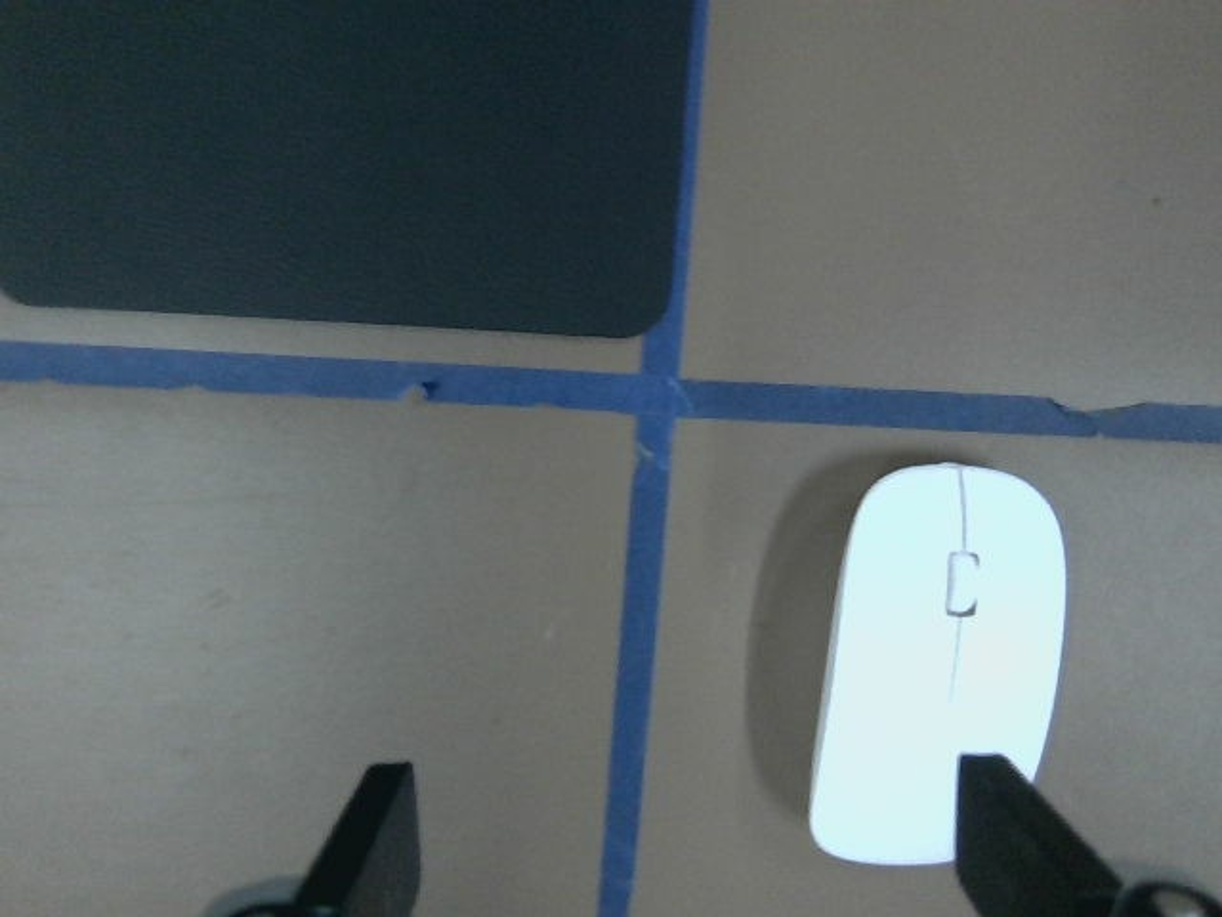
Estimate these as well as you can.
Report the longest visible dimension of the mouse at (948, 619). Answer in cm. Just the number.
10.7

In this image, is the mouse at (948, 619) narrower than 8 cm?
Yes

